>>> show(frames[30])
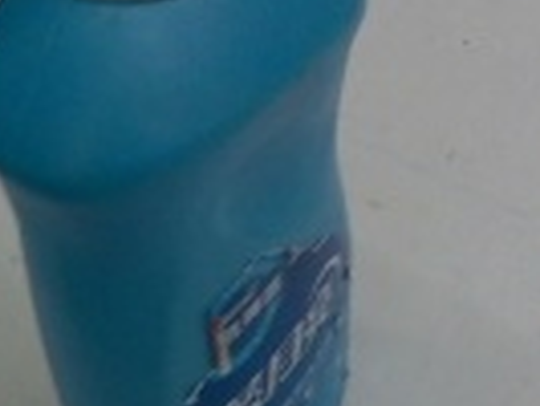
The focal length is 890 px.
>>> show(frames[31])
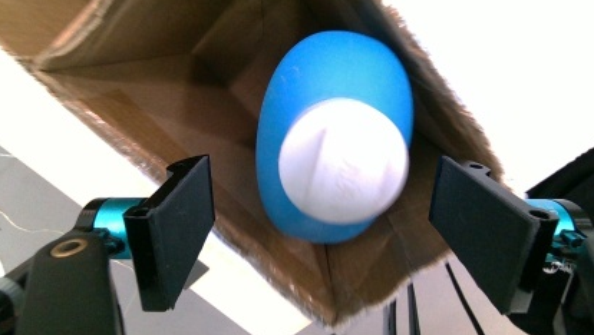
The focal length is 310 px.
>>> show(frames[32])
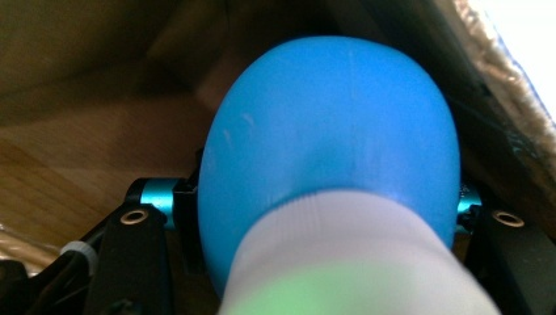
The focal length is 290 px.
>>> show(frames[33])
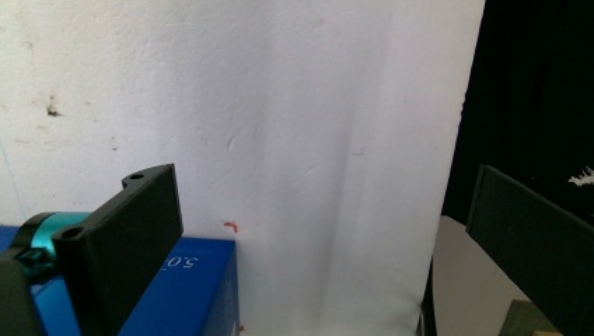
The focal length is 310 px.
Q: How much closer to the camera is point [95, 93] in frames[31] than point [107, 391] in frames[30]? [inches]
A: 2.7 inches
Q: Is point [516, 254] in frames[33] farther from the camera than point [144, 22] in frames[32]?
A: no
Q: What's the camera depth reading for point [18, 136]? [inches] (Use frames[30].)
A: 5.7 inches
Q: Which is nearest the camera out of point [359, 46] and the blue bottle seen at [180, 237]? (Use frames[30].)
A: the blue bottle seen at [180, 237]
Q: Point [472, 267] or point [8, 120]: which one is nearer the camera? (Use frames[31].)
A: point [472, 267]
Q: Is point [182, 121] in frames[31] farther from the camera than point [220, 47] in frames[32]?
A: no
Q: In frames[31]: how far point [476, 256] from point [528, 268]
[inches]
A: 0.6 inches
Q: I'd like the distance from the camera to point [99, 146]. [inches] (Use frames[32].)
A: 4.1 inches
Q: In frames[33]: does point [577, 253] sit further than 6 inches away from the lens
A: no
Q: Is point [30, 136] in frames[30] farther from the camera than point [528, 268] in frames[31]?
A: yes
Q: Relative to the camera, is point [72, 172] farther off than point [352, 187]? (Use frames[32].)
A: yes
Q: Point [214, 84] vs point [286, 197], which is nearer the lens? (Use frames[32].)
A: point [286, 197]
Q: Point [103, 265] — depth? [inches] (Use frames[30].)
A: 6.2 inches
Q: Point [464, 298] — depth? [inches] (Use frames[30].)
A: 11.9 inches
